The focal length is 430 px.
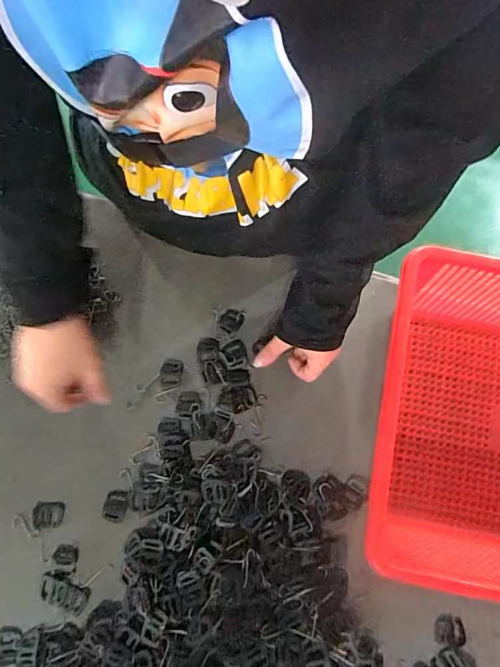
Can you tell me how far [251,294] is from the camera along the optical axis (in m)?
0.523

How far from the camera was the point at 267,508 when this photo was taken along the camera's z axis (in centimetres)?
48.0

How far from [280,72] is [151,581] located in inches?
18.77

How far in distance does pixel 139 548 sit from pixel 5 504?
0.527ft

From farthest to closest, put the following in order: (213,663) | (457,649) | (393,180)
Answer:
(457,649) > (213,663) > (393,180)

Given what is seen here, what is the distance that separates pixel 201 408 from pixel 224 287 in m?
0.147

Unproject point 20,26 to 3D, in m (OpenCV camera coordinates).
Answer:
(-0.123, -0.164, 0.229)

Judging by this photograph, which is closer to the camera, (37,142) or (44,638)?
(37,142)

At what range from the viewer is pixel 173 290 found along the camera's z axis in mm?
532

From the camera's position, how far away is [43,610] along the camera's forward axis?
0.468m

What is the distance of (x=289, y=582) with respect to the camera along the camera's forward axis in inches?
18.21

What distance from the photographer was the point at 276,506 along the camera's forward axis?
48.3cm

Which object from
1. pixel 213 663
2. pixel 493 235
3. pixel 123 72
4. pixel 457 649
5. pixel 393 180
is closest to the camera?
pixel 123 72

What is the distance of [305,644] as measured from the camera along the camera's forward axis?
0.442 m

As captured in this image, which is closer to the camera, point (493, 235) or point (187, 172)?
point (187, 172)

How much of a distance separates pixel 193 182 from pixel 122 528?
1.233 feet

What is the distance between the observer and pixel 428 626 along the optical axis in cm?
47.7

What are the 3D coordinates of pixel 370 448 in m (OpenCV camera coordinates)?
(0.138, 0.131, 0.497)

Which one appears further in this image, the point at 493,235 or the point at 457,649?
the point at 493,235

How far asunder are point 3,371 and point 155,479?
0.749 ft

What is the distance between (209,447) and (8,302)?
30.3 cm

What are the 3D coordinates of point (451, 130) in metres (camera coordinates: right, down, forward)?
(0.135, -0.136, 0.288)

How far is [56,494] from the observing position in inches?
19.53
